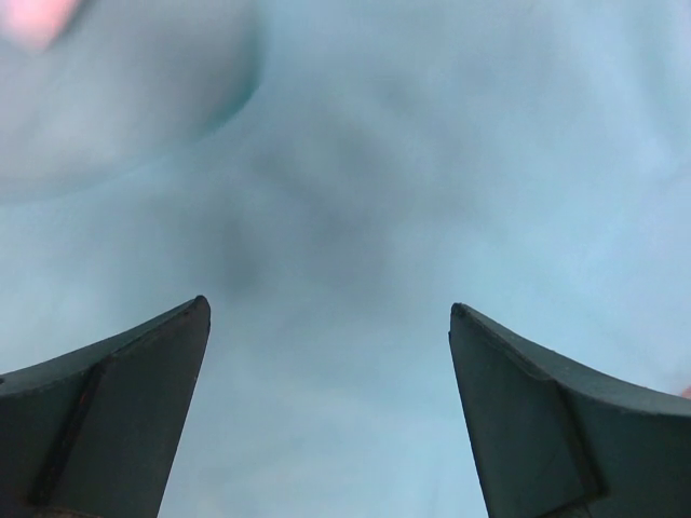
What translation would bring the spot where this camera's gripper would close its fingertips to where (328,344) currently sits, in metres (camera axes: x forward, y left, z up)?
(0.093, 0.003, -0.030)

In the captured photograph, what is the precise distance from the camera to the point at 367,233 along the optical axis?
0.216m

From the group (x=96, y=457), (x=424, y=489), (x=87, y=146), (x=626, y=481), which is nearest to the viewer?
(x=626, y=481)

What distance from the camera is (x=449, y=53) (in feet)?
0.609

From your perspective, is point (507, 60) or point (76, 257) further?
point (507, 60)

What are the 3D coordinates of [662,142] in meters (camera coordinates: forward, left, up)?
(0.256, -0.195, 0.073)

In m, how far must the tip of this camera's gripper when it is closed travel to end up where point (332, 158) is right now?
0.077

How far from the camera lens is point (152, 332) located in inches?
4.25

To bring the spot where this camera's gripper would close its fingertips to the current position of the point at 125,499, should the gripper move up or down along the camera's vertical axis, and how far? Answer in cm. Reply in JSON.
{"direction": "down", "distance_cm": 3.6}

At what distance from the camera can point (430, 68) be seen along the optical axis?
0.186 meters

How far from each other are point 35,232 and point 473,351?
0.553ft

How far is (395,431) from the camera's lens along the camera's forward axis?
302mm

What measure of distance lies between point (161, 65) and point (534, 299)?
0.256 metres

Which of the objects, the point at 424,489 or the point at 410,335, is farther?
the point at 424,489

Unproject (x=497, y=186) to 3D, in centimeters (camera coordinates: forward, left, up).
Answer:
(22.9, -8.3, 4.1)

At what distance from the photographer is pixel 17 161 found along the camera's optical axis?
151 mm

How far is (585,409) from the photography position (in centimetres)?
6.5

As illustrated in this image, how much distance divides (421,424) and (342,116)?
23.0cm

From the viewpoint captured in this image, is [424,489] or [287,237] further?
[424,489]

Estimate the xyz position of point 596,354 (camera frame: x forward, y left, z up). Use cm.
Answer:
(34.5, -20.8, -7.7)

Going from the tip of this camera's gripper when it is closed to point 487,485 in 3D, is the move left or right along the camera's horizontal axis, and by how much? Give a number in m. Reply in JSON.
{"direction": "right", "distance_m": 0.043}

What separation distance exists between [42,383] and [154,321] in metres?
0.045

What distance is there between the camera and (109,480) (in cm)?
8.8

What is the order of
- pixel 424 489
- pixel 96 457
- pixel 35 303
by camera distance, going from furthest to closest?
1. pixel 424 489
2. pixel 35 303
3. pixel 96 457

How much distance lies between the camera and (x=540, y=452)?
0.080m

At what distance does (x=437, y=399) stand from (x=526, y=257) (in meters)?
0.118

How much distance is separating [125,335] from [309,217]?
0.357 feet
